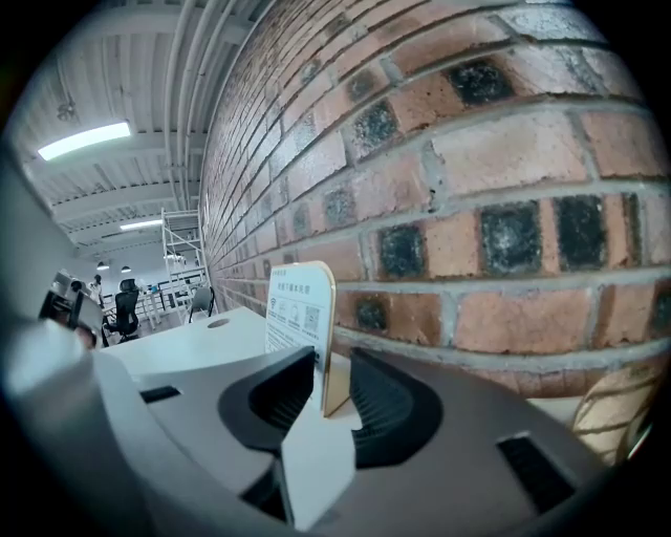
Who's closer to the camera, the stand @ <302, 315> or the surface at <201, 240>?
the stand @ <302, 315>

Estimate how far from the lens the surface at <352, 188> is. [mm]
150 millimeters

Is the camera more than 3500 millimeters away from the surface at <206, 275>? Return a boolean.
false

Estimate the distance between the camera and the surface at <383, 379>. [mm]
68 millimeters

